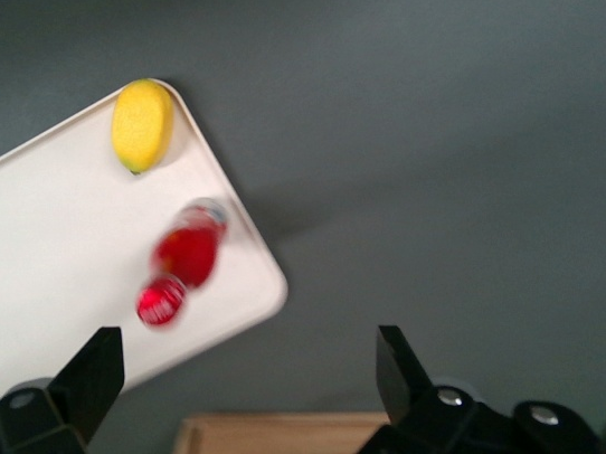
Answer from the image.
Q1. how far to the bottle from the fingertips
(in inches) A rough figure will do. Write numbers in words.
A1. Six inches.

